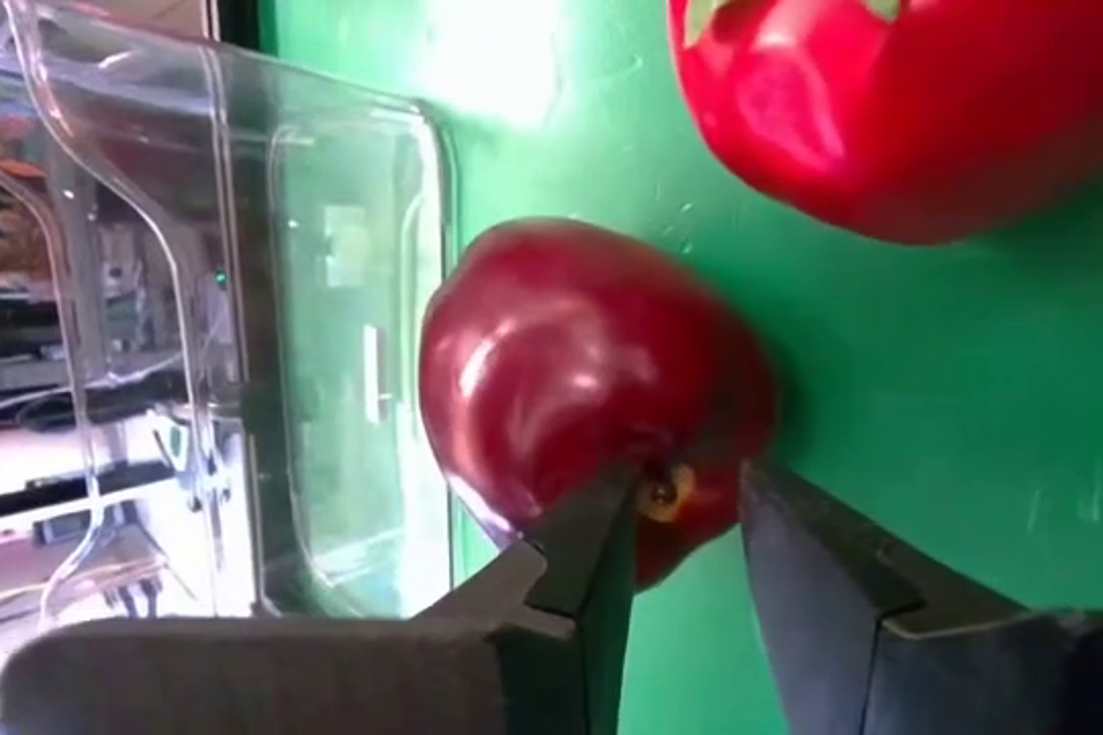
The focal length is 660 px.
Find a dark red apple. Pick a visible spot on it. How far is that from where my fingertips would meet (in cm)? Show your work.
Where the fingertips would meet: at (694, 488), depth ≈ 11.0 cm
Dark red apple: at (595, 366), depth ≈ 11.7 cm
Ahead = object depth − fingertip depth = 11.7 − 11.0 = 0.7 cm
Right of the fingertips ≈ -1.7 cm
Down from the fingertips ≈ -2.0 cm
Distance = √(ahead² + right² + down²) = √(0.7² + (-1.7)² + (-2.0)²) = 2.7 cm
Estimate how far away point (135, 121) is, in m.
0.276
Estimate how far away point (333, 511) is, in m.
0.320
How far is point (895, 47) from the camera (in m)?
0.068
